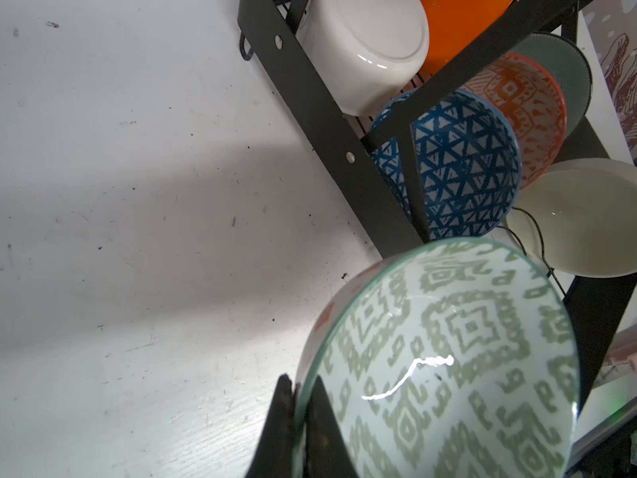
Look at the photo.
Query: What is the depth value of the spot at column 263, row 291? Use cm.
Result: 21.5 cm
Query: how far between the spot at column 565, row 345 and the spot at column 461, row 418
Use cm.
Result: 5.7 cm
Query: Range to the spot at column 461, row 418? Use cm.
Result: 13.9 cm
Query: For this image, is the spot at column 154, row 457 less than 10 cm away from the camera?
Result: Nope
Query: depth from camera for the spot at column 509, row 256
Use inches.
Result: 4.0 in
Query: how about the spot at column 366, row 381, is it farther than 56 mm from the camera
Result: Yep
